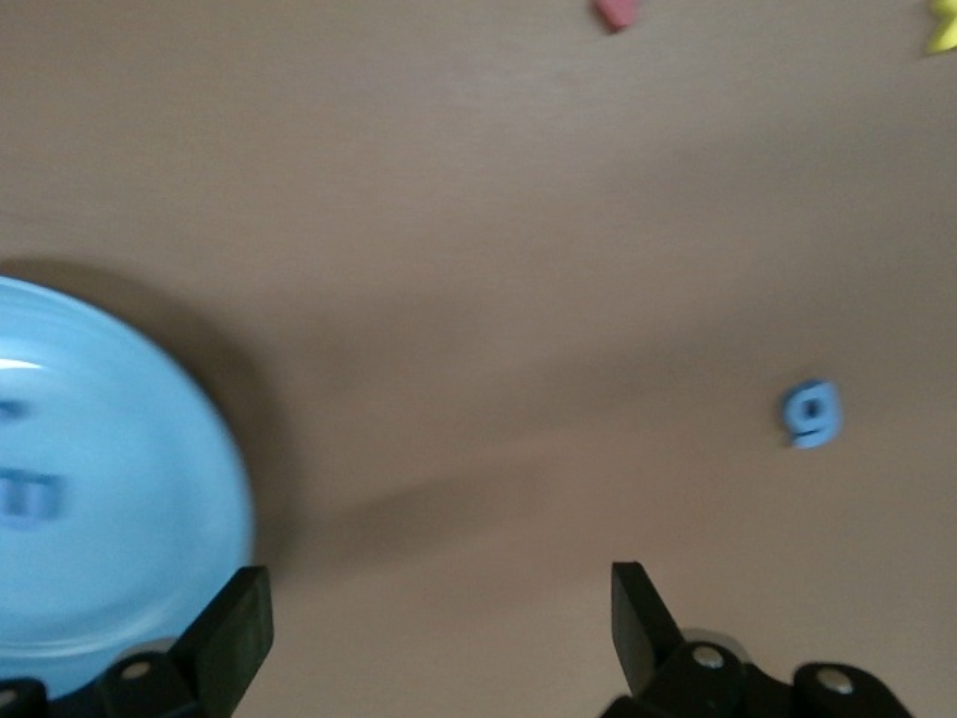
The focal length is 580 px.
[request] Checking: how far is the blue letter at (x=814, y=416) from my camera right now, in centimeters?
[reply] 29.5
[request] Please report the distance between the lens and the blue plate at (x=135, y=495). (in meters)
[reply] 0.256
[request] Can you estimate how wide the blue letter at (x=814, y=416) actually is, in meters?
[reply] 0.032
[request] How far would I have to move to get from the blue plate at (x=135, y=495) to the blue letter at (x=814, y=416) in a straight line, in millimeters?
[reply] 329
